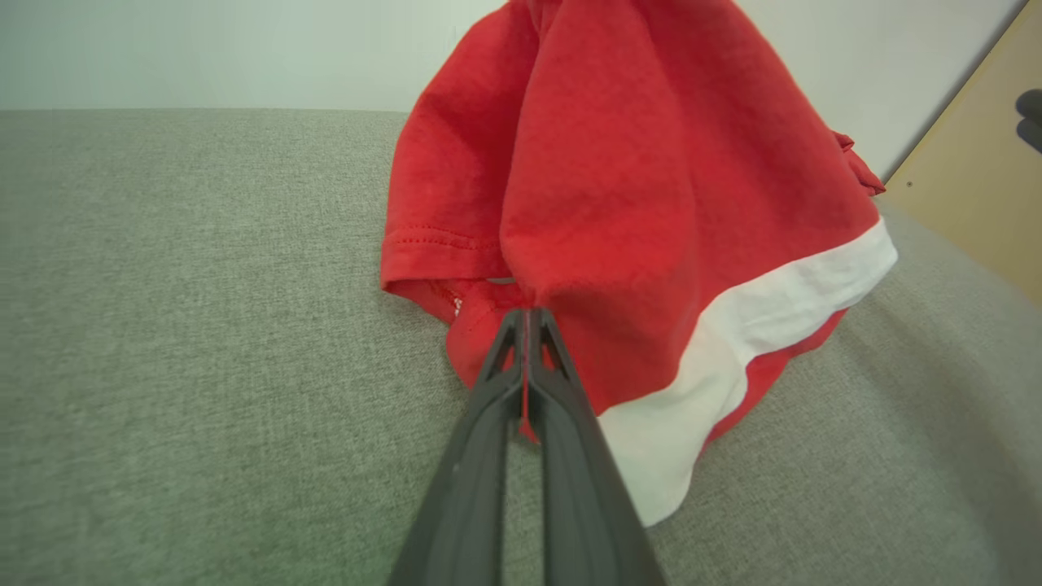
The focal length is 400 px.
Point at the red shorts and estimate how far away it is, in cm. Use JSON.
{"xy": [635, 163], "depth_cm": 12.4}
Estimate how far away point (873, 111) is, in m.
0.83
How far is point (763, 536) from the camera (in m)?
0.13
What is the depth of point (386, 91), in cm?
46.7
